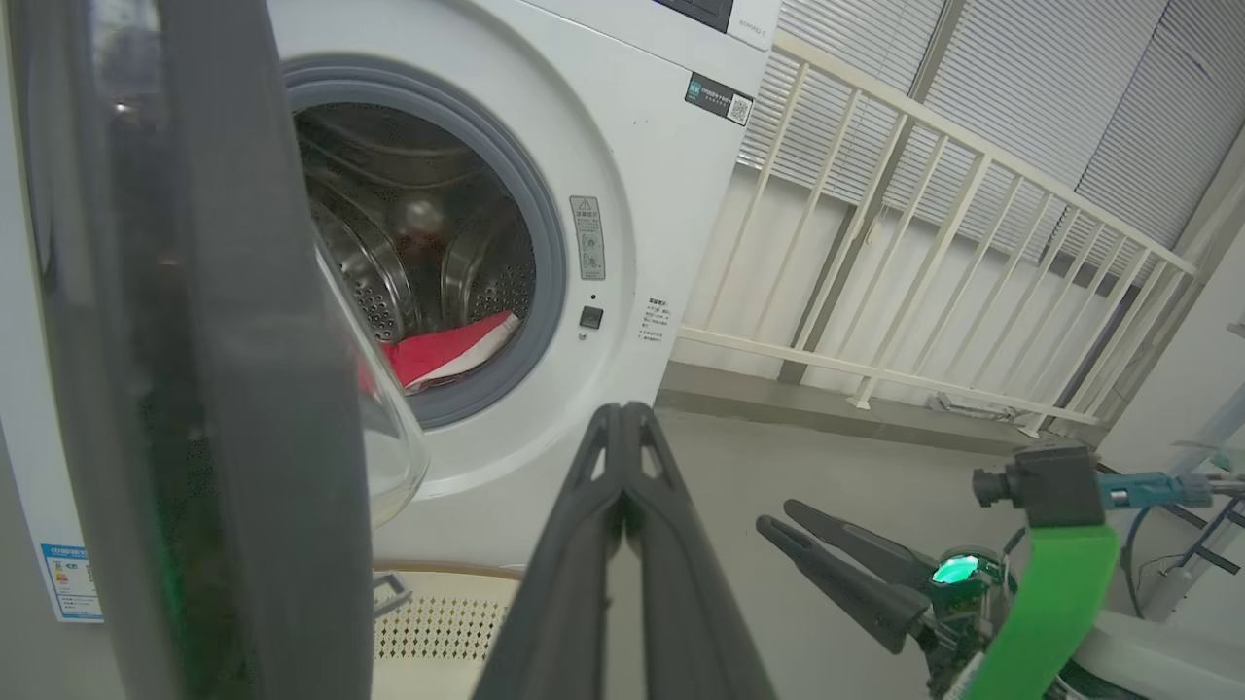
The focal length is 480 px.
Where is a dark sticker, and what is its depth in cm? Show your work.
Position in the image: (718, 97)
Endpoints: (688, 86), (749, 112)
Span in pixels = √((749 − 688)² + (112 − 86)²) = 66 px
Actual span ≈ 6.2 cm
Depth = focal length × actual span / span in pixels = 480 × 6.2 / 66 = 45.1 cm
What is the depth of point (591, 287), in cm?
47.8
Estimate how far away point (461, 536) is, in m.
0.532
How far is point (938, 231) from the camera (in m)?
1.618
